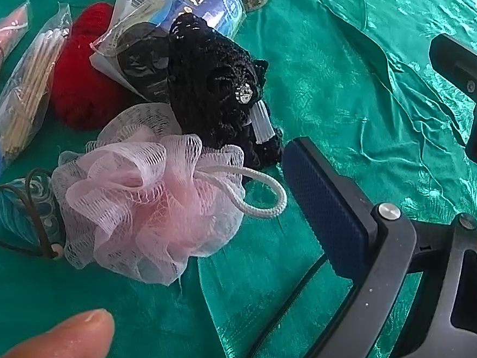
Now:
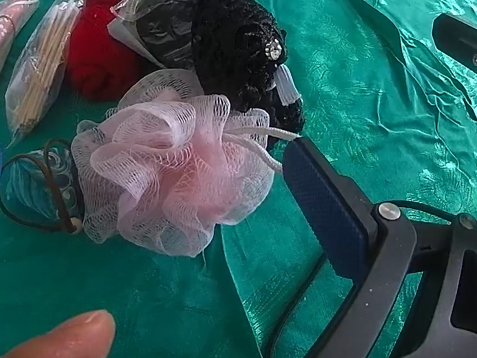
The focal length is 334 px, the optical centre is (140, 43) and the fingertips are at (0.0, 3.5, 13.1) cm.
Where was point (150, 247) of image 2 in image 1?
[127, 275]
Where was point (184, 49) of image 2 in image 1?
[163, 83]
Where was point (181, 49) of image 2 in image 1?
[161, 83]
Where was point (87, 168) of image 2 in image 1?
[65, 201]
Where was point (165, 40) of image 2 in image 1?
[145, 74]
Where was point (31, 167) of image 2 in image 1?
[13, 196]
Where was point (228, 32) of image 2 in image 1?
[201, 74]
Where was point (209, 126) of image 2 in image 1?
[181, 165]
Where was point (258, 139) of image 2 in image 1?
[230, 177]
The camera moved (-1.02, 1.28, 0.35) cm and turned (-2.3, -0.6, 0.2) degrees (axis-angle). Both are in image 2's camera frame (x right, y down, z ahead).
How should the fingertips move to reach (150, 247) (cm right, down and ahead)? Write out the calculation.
Match in image 1: (127, 275)
Lens distortion: too large to triangulate
Estimated depth ≈ 14.6 cm
Right of the camera ≈ 0.5 cm
Down from the camera ≈ 10.3 cm
Offset = (right, down, depth) - fingertips = (0.5, 10.3, 14.6) - (0.0, 3.5, 13.1) = (0.5, 6.8, 1.5) cm
If I closed now, would that point be between the fingertips? no
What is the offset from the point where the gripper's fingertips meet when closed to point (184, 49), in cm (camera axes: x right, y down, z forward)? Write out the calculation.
Match in image 1: (163, 83)
Lens distortion: small
Without the rotation = (163, 83) rotated by (2.3, 0.6, -0.2) degrees = (167, 69)
Parallax in y = 69 - 49 = 20 px
Pixels from centre = 69 - 43 = 26 px
Depth = (focal length * move down - pixels from centre * move ahead) / parallax = (334 * 1.28 - 26 * 0.35) / 20 = (427.52 - 9.1) / 20 = 418.42 / 20 = 20.9 cm
Right of the camera = (x - centre x) * depth / focal length = (184 - 140) * 20.9 / 334 = 2.8 cm
Down from the camera = (y - centre y) * depth / focal length = (49 - 43) * 20.9 / 334 = 0.4 cm
Offset = (right, down, depth) - fingertips = (2.8, 0.4, 20.9) - (0.0, 3.5, 13.1) = (2.8, -3.1, 7.8) cm
If I closed now, would that point be between the fingertips? no
